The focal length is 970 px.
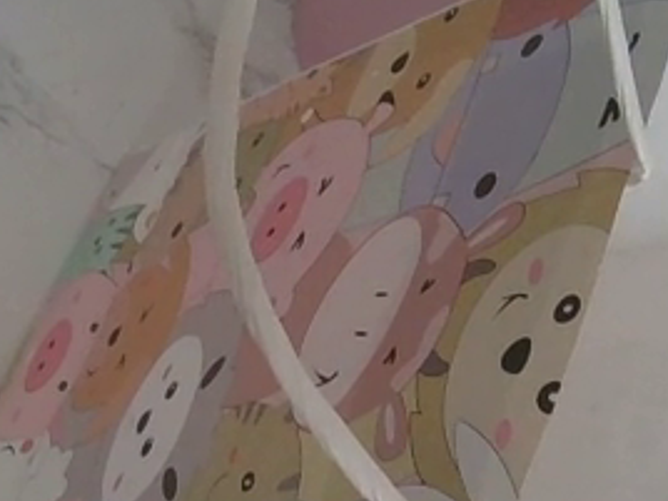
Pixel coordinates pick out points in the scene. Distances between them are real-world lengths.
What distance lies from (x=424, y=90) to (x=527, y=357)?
3.93 inches

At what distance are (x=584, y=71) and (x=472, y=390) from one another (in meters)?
0.070

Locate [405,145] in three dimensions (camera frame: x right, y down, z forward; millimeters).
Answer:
(17, -24, 236)

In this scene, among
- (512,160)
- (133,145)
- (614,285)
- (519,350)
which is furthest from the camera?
(133,145)

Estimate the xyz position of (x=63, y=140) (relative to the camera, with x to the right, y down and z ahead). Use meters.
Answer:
(-0.109, -0.044, 0.393)

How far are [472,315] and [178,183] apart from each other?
7.28 inches

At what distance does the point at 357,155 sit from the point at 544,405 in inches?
4.35

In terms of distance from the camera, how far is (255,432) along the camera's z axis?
21.3 cm

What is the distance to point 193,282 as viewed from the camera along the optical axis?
0.927ft

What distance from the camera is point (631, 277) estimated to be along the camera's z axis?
1.017 feet

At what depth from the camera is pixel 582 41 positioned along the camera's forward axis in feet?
0.673

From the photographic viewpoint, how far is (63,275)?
37.8 centimetres

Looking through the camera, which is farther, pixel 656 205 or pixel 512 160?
pixel 656 205

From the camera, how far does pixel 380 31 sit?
1.401 ft

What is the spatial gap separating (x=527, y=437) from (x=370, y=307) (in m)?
0.060

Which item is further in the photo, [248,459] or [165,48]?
[165,48]

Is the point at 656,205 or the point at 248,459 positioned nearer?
the point at 248,459

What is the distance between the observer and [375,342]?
7.77 inches

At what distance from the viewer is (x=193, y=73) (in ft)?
1.429

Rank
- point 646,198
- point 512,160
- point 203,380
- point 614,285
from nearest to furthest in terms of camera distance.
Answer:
1. point 512,160
2. point 203,380
3. point 646,198
4. point 614,285

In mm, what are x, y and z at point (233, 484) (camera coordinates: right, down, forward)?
(-22, 52, 210)

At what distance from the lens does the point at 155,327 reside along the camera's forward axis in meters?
0.286

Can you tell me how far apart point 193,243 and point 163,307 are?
0.076 feet
